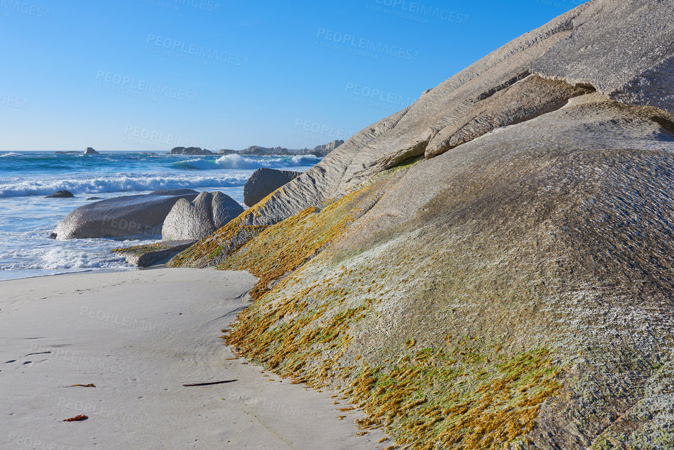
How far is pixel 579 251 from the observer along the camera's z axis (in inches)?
130

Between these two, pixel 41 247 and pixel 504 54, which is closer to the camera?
pixel 504 54

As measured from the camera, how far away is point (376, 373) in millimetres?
3091

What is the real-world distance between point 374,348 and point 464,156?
280 cm

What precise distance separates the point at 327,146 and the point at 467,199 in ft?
238

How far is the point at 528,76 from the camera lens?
6.95 meters

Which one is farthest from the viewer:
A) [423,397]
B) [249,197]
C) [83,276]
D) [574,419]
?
[249,197]

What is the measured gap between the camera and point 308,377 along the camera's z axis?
337cm

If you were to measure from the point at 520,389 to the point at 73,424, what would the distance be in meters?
2.46

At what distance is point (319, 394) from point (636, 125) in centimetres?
430

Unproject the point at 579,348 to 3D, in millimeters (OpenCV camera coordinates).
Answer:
(1263, 643, 2578)

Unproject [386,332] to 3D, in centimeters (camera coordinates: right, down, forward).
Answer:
(34, 73, 334)

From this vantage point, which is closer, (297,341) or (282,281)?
(297,341)

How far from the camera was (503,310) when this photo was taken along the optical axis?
3051mm

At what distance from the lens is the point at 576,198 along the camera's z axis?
380cm

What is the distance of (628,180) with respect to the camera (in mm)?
3906

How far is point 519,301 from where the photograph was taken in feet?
10.0

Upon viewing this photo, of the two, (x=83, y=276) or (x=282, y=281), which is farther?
(x=83, y=276)

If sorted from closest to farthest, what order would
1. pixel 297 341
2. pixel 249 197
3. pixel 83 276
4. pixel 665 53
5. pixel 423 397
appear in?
pixel 423 397
pixel 297 341
pixel 665 53
pixel 83 276
pixel 249 197

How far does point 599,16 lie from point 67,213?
1625 centimetres

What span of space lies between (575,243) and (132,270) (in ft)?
22.1

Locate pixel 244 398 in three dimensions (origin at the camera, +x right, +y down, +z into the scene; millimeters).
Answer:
(-611, 1141, 3192)

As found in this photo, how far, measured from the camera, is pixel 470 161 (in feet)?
16.7
